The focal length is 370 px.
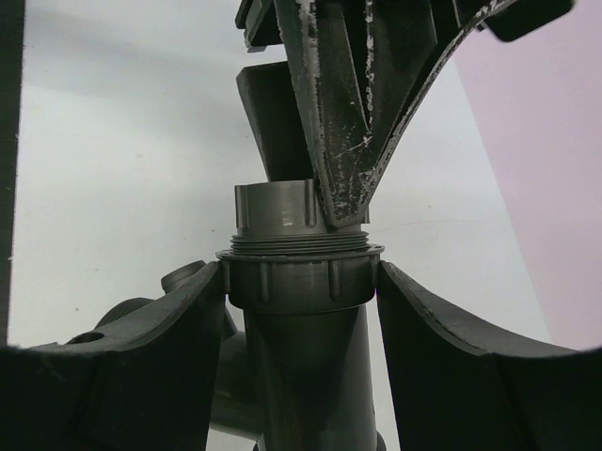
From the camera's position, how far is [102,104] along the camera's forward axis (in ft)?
1.19

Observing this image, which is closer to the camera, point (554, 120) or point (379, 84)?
point (379, 84)

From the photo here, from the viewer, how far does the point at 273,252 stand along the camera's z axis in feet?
0.43

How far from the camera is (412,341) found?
0.332 feet

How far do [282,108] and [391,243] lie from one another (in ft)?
1.16

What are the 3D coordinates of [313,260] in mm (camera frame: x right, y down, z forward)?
(3, 12, 129)

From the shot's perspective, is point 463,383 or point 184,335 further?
point 184,335

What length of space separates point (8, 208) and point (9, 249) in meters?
0.04

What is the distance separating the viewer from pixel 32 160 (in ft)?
1.04

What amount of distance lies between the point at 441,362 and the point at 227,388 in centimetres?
9.6

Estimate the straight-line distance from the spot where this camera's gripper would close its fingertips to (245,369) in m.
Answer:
0.05

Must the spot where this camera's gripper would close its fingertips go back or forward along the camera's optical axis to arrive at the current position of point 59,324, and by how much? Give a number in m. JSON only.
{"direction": "forward", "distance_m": 0.138}

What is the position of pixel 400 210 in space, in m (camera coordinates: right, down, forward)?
(0.134, -0.024, 0.520)

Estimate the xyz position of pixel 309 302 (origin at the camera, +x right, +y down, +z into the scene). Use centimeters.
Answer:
(0.2, 2.6, 13.0)

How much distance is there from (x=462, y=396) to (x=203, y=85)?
1.440 feet

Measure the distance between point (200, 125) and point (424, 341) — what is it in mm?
380

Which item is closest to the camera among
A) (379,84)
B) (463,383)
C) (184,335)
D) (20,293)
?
(463,383)

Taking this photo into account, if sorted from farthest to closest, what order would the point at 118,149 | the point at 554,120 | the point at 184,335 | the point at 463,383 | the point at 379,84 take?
the point at 554,120 → the point at 118,149 → the point at 379,84 → the point at 184,335 → the point at 463,383

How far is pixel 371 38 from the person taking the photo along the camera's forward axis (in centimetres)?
12.7

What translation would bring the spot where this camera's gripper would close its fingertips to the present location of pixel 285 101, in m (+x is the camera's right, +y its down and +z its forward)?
(-0.008, -0.076, 0.021)

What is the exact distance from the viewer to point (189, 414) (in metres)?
0.10

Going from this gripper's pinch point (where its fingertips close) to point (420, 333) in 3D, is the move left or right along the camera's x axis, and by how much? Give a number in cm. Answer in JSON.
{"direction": "right", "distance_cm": 3.1}

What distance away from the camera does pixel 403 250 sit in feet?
1.63

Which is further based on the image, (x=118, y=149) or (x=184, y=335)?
(x=118, y=149)

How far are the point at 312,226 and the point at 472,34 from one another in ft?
2.47

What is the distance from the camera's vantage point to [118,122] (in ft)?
1.20

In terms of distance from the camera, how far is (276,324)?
0.13m
